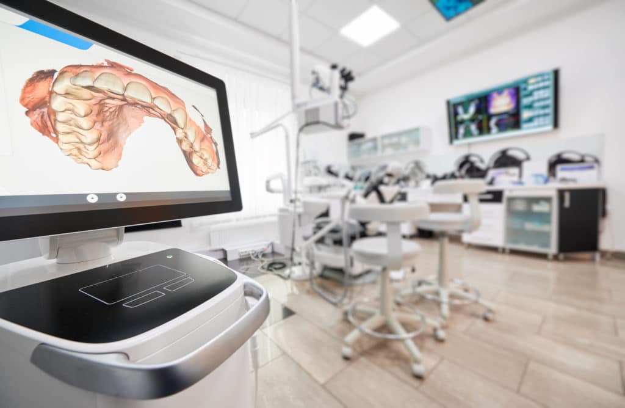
The silver handle appears at a camera distance of 342 mm.
